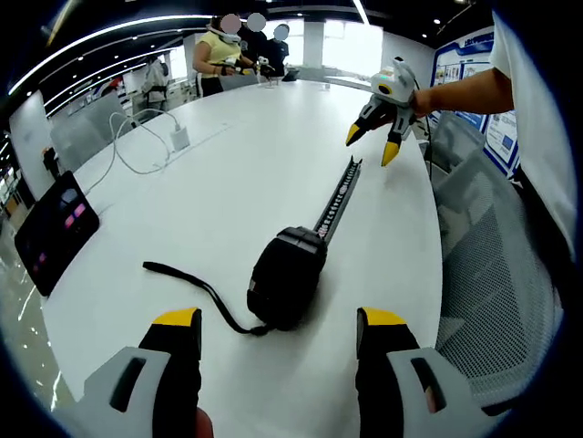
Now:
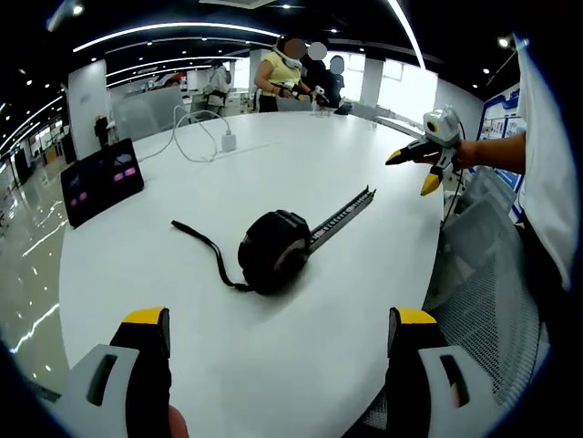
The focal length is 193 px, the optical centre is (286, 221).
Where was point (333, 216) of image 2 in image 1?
[330, 204]
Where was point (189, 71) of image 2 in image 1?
[125, 74]
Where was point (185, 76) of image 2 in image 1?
[121, 80]
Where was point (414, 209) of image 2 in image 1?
[402, 171]
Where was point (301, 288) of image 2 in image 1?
[324, 306]
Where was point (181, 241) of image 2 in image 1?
[163, 287]
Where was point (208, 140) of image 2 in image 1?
[156, 143]
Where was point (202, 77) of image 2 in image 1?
[139, 76]
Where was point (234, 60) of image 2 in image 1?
[168, 52]
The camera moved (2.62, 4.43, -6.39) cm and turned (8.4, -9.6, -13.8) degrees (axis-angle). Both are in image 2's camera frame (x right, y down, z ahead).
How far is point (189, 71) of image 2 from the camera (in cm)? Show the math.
Match in image 1: (125, 74)
Lens distortion: too large to triangulate
Depth ≈ 402.6 cm
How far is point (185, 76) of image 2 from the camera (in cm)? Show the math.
Match in image 1: (121, 80)
Lens distortion: too large to triangulate
Depth ≈ 403.7 cm
